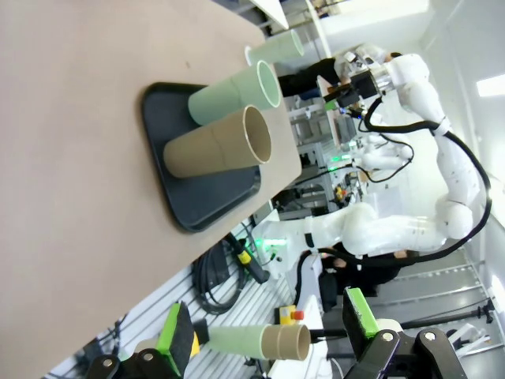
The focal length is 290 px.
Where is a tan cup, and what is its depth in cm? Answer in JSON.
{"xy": [233, 142], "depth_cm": 37.6}
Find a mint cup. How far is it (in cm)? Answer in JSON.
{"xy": [255, 87], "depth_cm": 44.8}
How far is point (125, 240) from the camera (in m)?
0.354
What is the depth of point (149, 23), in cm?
44.7
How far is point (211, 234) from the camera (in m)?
0.523
